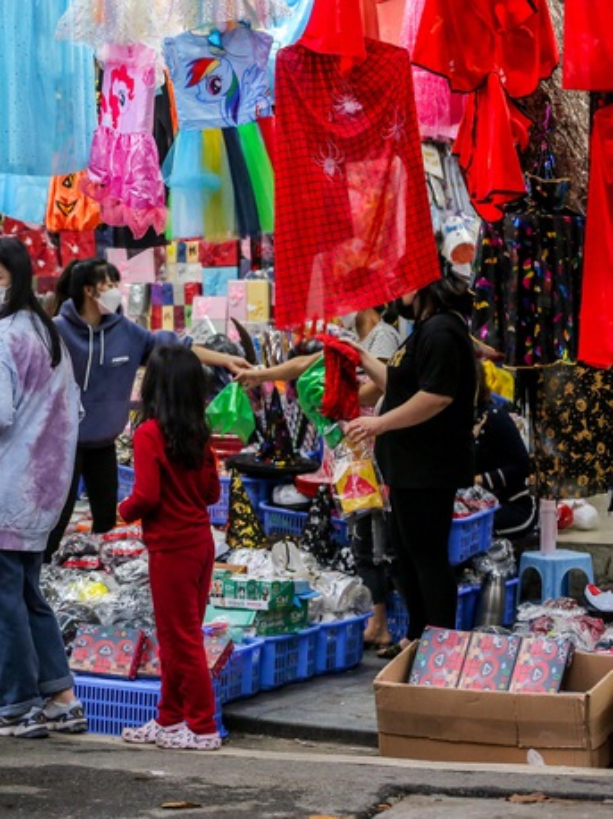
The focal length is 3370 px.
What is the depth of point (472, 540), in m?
17.781
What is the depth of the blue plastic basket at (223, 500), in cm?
2101.6
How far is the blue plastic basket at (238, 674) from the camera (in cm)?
1527.3
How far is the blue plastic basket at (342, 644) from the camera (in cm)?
1675.0
